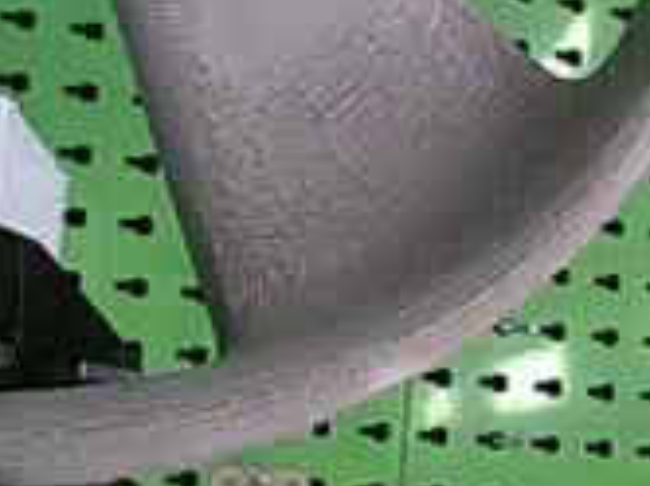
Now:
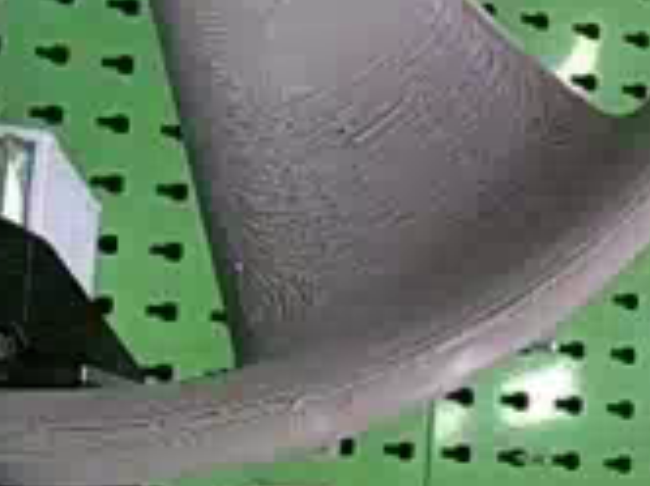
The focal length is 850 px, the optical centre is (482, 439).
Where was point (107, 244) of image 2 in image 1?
[75, 217]
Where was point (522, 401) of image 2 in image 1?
[501, 383]
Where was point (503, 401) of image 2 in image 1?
[481, 383]
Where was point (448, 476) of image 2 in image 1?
[425, 459]
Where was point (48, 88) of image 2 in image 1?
[14, 55]
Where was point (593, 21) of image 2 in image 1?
out of view
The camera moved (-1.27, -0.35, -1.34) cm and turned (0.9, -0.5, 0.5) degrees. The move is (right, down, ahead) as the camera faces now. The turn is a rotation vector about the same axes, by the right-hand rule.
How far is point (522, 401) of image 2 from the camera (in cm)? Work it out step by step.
In image 1: (501, 383)
Lens distortion: small
Corrected for the turn = (501, 383) rotated by (-0.9, 0.5, -0.5) degrees = (508, 396)
Shift in x = 508 - 522 = -14 px
Pixels from centre = 508 - 482 = 26 px
Depth = (focal length * move right - pixels from centre * move ahead) / shift = (850 * (-1.27) - 26 * (-1.34)) / (-14) = (-1079.5 - (-34.84)) / (-14) = -1044.66 / (-14) = 74.6 cm
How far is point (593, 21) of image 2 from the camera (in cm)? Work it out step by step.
In image 1: out of view, so can't triangulate
Estimated depth: about 75.7 cm
